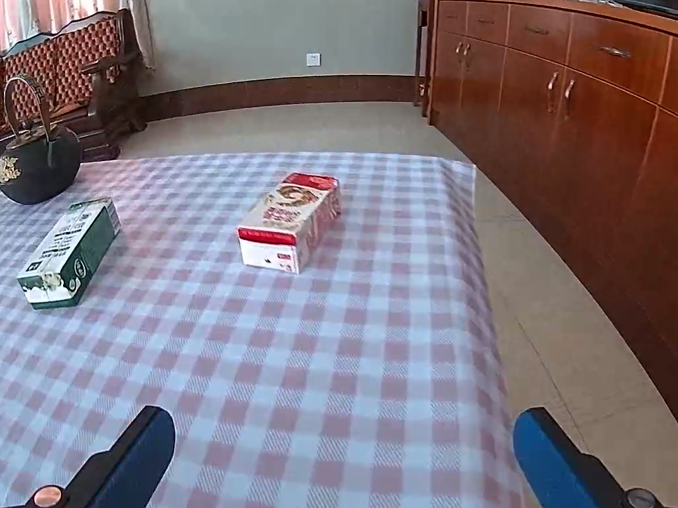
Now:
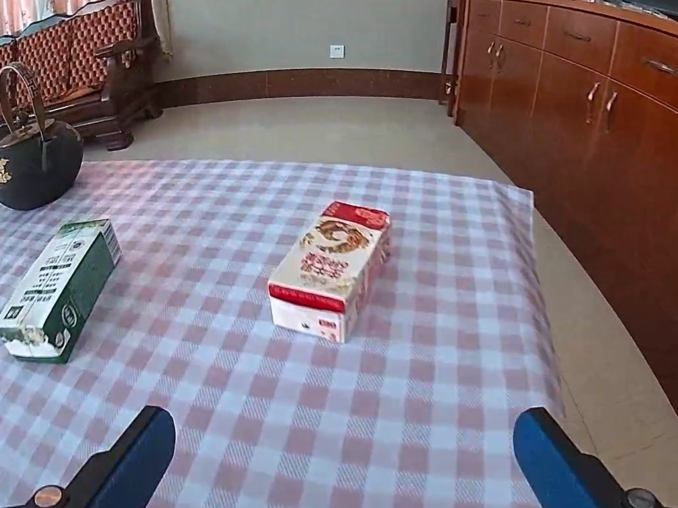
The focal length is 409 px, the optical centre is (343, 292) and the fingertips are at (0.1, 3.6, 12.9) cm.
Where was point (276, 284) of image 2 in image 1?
[243, 227]
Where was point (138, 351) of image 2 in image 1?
[136, 291]
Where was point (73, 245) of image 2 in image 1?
[82, 216]
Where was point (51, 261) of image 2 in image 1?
[64, 229]
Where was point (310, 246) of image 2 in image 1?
[271, 203]
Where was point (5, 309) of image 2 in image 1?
[24, 267]
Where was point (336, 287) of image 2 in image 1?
[289, 226]
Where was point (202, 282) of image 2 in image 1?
[187, 241]
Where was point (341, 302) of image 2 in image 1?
[293, 236]
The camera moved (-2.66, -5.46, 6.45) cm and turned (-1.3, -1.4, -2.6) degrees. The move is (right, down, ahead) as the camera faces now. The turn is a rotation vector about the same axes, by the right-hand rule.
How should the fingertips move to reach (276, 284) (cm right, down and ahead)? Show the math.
Match in image 1: (243, 227)
Lens distortion: small
Corrected for the turn = (243, 227) rotated by (1.3, 1.4, 2.6) degrees = (256, 214)
Parallax in y = 214 - 284 = -70 px
Pixels from centre = 214 - 292 = -78 px
Depth = (focal length × move down - pixels from centre × move ahead) / parallax = (409 × (-5.46) - (-78) × 6.45) / (-70) = (-2233.14 - (-503.1)) / (-70) = -1730.04 / (-70) = 24.7 cm
Right of the camera = (x - centre x) × depth / focal length = (276 - 343) × 24.7 / 409 = -4.0 cm
Down from the camera = (y - centre y) × depth / focal length = (284 - 292) × 24.7 / 409 = -0.5 cm
From the fingertips = (right, down, depth) - fingertips = (-4.0, -0.5, 24.7) - (0.1, 3.6, 12.9) = (-4.1, -4.1, 11.8) cm
Between the fingers? no
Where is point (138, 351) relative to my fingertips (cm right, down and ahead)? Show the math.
Match in image 1: (136, 291)
Lens distortion: too large to triangulate
Estimated depth ≈ 24.3 cm
Right of the camera ≈ -13.4 cm
Down from the camera ≈ 3.9 cm
From the fingertips = (right, down, depth) - fingertips = (-13.4, 3.9, 24.3) - (0.1, 3.6, 12.9) = (-13.5, 0.3, 11.4) cm
Between the fingers? no
